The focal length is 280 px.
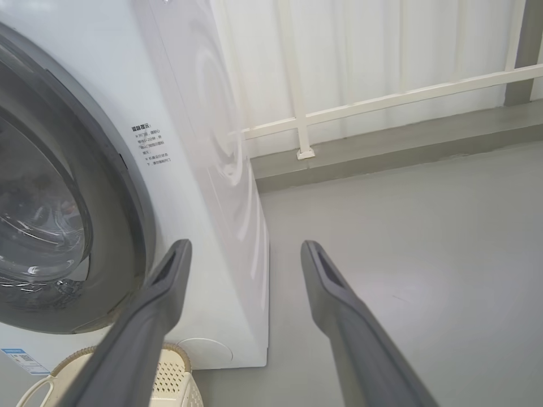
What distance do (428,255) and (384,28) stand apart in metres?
0.891

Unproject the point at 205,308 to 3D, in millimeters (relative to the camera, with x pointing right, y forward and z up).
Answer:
(-112, 440, -175)

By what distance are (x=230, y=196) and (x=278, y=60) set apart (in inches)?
36.25

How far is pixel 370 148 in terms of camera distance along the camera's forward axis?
4.070 feet

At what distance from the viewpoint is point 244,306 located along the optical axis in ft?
1.461

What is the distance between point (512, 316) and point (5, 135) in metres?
0.884

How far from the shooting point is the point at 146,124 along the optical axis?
0.295m

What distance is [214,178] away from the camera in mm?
400

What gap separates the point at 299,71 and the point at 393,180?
0.573 m

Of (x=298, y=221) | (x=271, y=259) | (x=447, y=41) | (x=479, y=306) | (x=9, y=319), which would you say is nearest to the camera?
(x=9, y=319)

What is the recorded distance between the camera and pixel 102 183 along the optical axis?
11.37 inches

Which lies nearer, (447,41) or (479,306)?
(479,306)

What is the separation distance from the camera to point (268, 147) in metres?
1.388

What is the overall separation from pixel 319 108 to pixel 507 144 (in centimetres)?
72.7

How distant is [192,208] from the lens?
1.136ft

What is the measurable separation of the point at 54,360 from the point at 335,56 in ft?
4.475

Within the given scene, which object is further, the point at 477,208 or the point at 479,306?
the point at 477,208

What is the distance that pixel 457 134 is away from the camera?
1.182 m

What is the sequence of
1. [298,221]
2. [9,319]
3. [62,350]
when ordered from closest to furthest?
[9,319], [62,350], [298,221]

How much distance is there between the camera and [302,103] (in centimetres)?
122.3

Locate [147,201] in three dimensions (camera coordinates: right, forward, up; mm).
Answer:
(-154, 328, 3)

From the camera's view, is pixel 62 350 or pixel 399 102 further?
pixel 399 102

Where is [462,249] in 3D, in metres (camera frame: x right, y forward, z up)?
(0.480, 0.751, -0.118)
